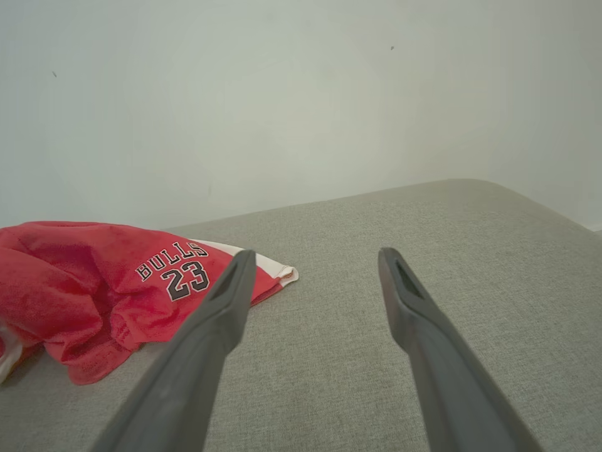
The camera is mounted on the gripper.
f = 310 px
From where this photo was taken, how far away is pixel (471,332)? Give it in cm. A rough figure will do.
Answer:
21 cm.
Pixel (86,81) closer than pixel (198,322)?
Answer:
No.
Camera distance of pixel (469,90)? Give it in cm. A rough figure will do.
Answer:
57 cm.
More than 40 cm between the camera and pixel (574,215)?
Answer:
Yes.
